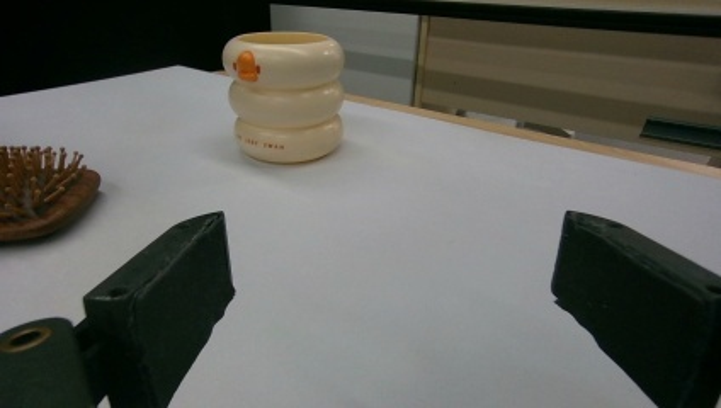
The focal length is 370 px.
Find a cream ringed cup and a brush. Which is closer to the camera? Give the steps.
Cream ringed cup: pixel (283, 82), depth ≈ 28.7 cm
Brush: pixel (38, 191), depth ≈ 22.6 cm
Depths: 22.6 < 28.7
Answer: brush
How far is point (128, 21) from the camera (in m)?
1.301
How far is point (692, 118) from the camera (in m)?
1.118
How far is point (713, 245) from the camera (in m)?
0.241
